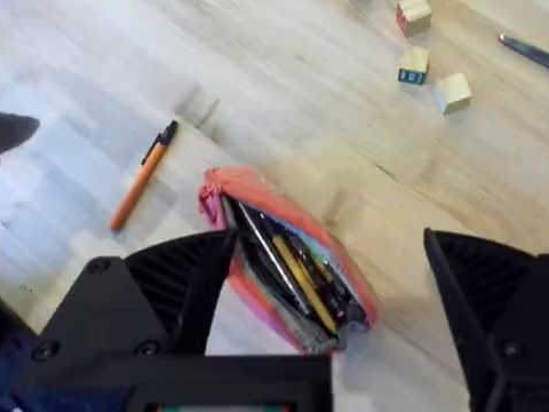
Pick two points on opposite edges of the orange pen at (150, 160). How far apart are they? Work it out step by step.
True size ≈ 14.1 cm
Edge pixels: (113, 229), (172, 122)
Size in pixels = sqrt((172 - 113)^2 + (229 - 122)^2) = 122 px
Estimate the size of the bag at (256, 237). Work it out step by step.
True size ≈ 19.7 cm
Edge pixels: (204, 185), (349, 331)
Size in pixels = sqrt((349 - 204)^2 + (331 - 185)^2) = 206 px
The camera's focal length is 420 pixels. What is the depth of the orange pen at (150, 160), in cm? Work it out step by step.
Distance = focal length * true size / size in pixels = 420 * 14.1 / 122 = 48.5 cm
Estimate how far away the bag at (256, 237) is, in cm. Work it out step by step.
Distance = focal length * true size / size in pixels = 420 * 19.7 / 206 = 40.2 cm
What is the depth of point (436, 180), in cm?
46.3
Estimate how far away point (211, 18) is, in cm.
53.4
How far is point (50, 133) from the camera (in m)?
0.515
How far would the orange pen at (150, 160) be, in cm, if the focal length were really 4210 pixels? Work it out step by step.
Distance = focal length * true size / size in pixels = 4210 * 14.1 / 122 = 486.6 cm
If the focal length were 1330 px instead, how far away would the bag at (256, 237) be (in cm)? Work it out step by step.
Distance = focal length * true size / size in pixels = 1330 * 19.7 / 206 = 127.2 cm
